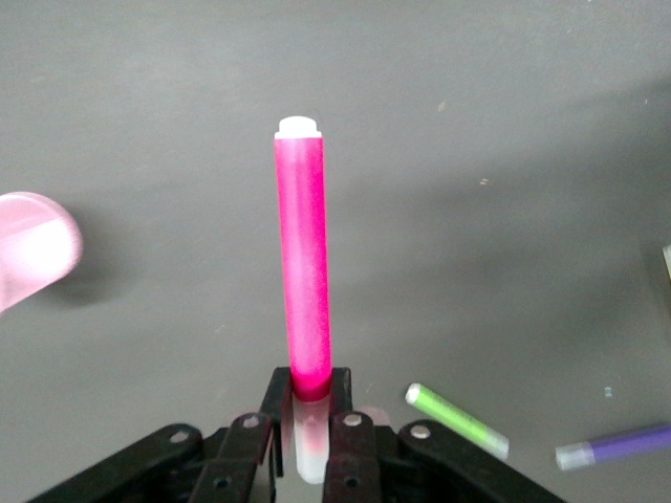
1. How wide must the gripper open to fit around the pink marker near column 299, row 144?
1.5 cm
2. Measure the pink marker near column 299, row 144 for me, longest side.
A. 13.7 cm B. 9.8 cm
B
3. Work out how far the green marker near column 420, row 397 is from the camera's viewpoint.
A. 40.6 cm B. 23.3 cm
A
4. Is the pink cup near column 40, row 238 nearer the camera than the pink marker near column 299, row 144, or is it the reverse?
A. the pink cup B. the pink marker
B
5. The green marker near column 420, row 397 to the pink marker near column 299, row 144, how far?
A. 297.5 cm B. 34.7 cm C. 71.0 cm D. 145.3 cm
B
